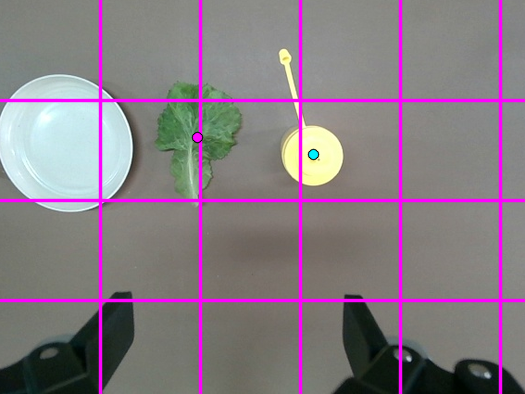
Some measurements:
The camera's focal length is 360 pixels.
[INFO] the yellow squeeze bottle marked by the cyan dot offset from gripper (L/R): Right: 6 cm
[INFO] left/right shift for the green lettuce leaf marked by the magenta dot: Left: 8 cm
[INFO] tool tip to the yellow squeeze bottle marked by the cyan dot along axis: 21 cm
